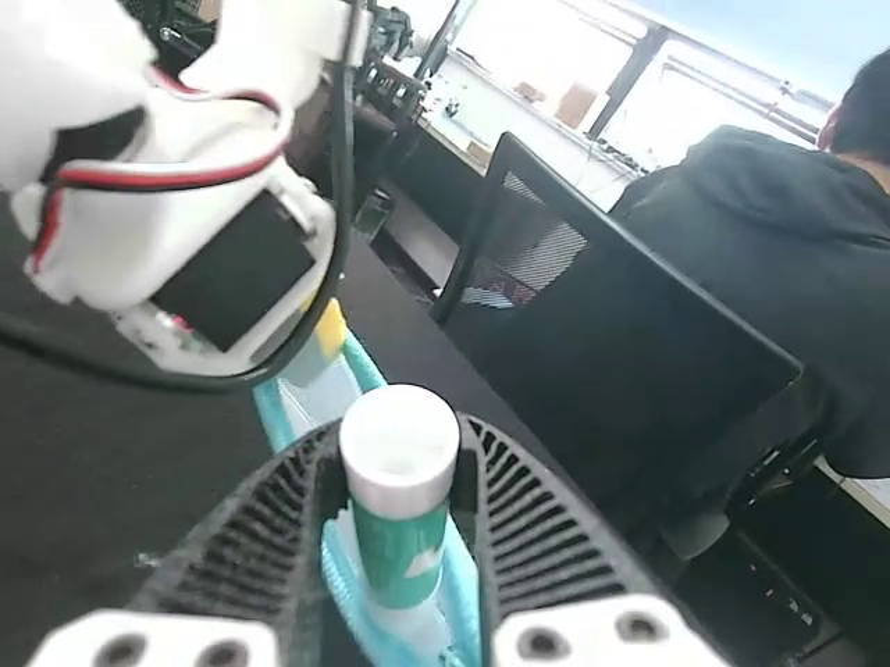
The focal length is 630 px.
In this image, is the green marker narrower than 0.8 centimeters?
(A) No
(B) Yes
(A)
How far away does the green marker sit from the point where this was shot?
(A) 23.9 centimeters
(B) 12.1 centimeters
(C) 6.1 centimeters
(B)
